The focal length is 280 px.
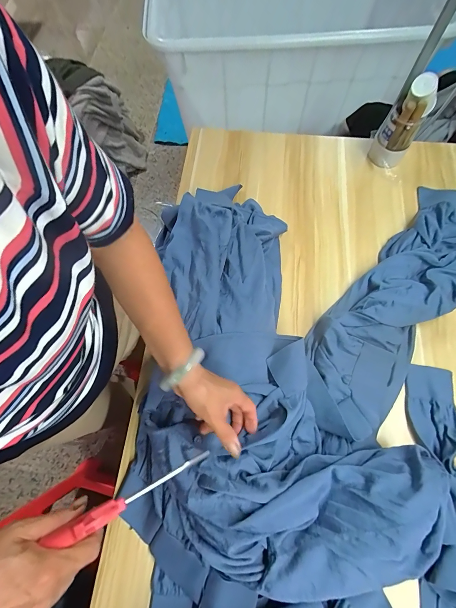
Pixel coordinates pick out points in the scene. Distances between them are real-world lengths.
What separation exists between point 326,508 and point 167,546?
244 millimetres

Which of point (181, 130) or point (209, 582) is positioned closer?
point (209, 582)

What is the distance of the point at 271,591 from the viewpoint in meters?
0.335

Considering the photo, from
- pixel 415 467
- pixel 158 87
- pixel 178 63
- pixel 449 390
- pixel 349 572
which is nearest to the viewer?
pixel 349 572

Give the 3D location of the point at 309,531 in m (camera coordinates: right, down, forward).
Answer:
(0.112, 0.312, 0.369)

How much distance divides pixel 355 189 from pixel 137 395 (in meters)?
0.746

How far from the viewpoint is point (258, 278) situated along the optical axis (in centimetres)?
50.5

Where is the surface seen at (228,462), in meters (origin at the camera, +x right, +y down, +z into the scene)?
(0.001, 0.220, 0.377)

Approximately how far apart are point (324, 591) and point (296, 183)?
739 millimetres

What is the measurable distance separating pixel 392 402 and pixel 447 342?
19.1 cm

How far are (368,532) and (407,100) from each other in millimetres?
818

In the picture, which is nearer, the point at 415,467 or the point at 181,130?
the point at 415,467

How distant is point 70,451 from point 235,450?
1095 millimetres

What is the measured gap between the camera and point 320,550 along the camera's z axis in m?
0.345

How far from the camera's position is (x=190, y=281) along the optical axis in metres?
0.498

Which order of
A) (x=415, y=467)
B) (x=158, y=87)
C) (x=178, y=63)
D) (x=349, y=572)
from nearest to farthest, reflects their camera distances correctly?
1. (x=349, y=572)
2. (x=415, y=467)
3. (x=178, y=63)
4. (x=158, y=87)

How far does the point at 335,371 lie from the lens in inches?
19.06

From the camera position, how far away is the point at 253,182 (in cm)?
70.2

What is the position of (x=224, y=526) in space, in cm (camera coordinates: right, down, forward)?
(-0.4, 28.5, 34.6)

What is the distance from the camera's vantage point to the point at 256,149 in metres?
0.701

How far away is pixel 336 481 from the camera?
1.318ft

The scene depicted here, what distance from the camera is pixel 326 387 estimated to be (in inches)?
18.26

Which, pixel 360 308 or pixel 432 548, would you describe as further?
pixel 360 308
